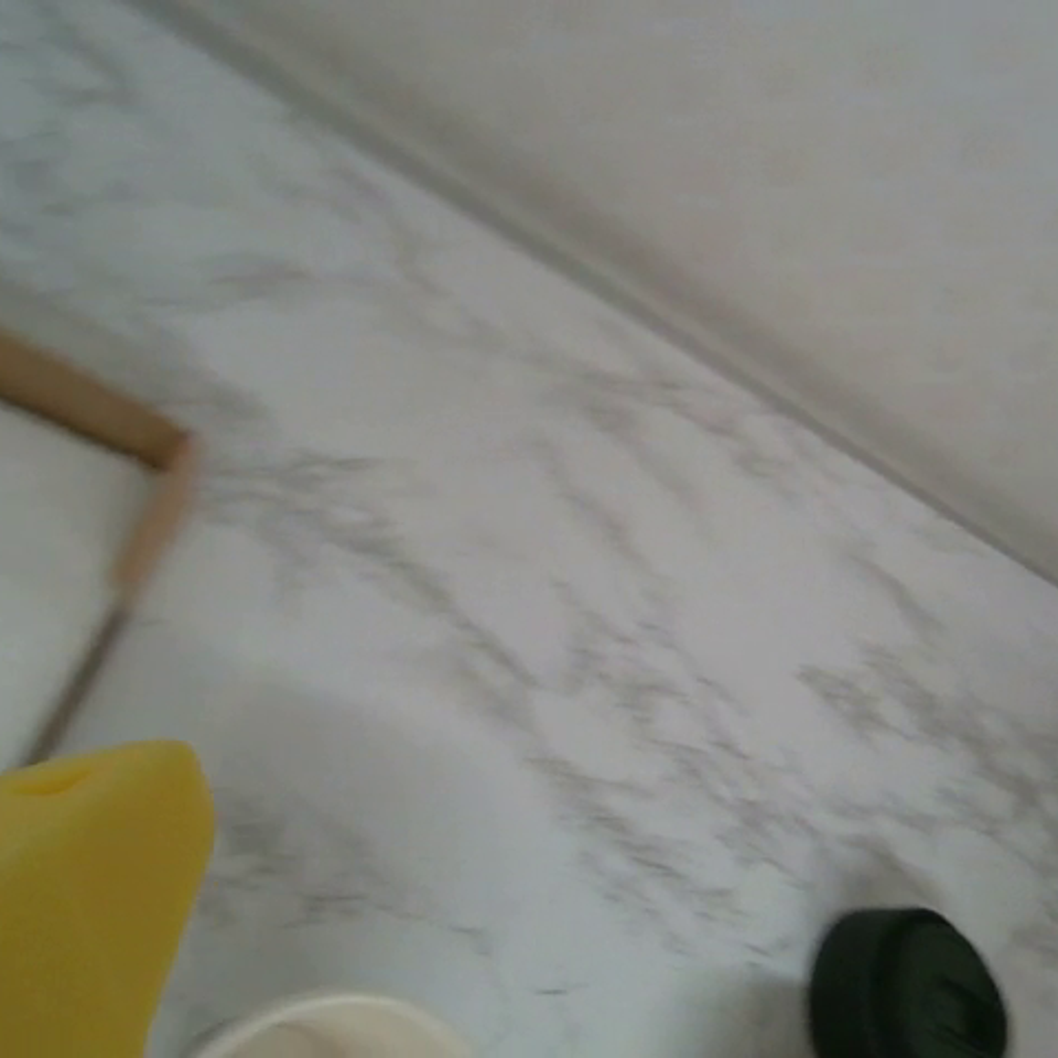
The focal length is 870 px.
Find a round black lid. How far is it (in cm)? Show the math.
Position in the image: (898, 990)
Edge pixels: (812, 983), (995, 983)
Apparent size = 995 - 812 = 183 px
True size ≈ 8.8 cm
Depth = focal length * true size / apparent size = 870 * 8.8 / 183 = 41.8 cm
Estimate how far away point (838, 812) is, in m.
0.47
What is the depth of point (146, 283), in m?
0.38
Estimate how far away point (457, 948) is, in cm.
34.2
